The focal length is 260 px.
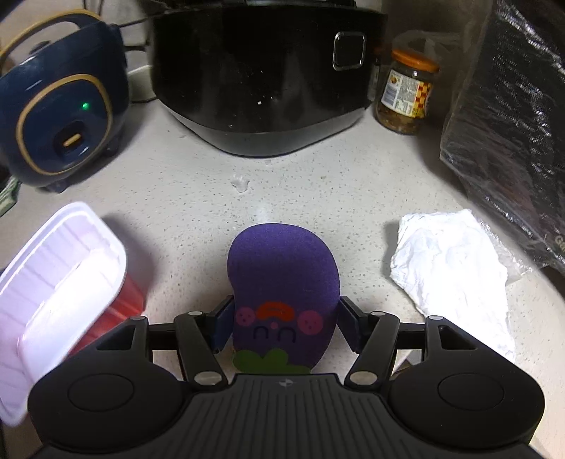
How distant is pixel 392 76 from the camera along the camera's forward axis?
27.7cm

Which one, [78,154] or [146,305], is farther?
[78,154]

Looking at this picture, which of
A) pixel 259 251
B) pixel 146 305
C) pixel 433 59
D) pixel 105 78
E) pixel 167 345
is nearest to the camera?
pixel 167 345

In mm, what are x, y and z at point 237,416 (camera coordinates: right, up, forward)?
(-10, -36, 45)

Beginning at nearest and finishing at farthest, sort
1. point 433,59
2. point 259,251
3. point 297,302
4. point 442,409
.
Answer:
point 442,409, point 297,302, point 259,251, point 433,59

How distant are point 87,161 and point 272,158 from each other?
9.00 inches

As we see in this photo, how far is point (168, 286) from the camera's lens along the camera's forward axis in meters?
0.187

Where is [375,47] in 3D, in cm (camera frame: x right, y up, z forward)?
(9.9, 21.3, 22.3)

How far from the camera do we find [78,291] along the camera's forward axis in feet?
0.577

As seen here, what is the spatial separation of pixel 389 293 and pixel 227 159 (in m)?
0.214

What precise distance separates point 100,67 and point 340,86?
26.9 centimetres

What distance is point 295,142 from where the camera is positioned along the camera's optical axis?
26.6 centimetres

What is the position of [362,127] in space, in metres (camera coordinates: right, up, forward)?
(0.104, 0.155, 0.331)

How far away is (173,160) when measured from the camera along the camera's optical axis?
279mm

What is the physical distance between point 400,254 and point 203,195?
0.185 metres

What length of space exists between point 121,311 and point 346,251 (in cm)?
17.4

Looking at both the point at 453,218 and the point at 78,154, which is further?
the point at 78,154

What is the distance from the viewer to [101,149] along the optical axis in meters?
0.252

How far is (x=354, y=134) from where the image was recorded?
32.0cm

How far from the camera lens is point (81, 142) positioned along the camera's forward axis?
0.213m

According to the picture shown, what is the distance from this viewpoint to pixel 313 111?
0.780ft

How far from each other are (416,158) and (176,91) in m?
0.305

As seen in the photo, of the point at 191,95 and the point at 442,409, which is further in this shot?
the point at 191,95
